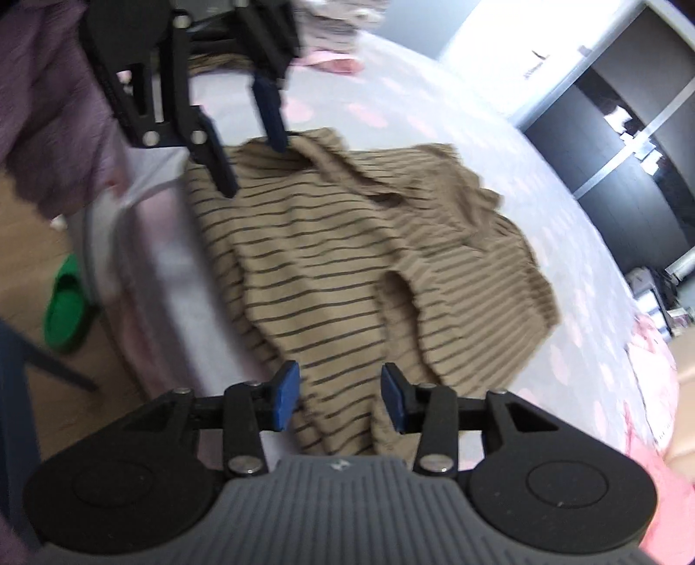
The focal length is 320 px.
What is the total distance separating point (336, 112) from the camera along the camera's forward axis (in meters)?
0.437

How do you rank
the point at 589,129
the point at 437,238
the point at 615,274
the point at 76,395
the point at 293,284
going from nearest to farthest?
the point at 293,284 < the point at 437,238 < the point at 76,395 < the point at 615,274 < the point at 589,129

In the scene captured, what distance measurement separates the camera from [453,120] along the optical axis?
2.418 feet

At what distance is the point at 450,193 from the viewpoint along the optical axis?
0.407 metres

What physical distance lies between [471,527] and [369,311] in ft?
0.605

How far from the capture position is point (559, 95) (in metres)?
1.707

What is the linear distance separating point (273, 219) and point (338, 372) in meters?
0.120

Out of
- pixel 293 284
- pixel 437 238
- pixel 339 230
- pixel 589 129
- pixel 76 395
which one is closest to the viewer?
pixel 293 284

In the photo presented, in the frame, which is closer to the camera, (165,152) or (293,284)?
(293,284)

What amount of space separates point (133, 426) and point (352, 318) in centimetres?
15.7

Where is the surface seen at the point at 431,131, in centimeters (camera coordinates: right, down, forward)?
(18.1, -33.4, 59.7)

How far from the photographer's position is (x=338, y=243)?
0.242m

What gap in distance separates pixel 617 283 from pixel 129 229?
152.3 centimetres

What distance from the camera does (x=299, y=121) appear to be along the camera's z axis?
37.6cm

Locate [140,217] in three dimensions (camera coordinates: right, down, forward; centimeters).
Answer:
(-15.4, -5.7, 20.7)

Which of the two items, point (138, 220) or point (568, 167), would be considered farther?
point (568, 167)

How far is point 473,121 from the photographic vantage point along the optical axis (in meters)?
0.862

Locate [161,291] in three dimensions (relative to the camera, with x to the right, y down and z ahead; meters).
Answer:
(-0.124, -0.002, 0.198)

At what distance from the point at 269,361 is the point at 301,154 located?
6.84 inches

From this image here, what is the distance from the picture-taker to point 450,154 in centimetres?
44.4

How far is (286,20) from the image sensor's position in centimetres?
15.9

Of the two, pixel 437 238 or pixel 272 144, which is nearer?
pixel 272 144

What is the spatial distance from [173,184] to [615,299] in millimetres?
1249
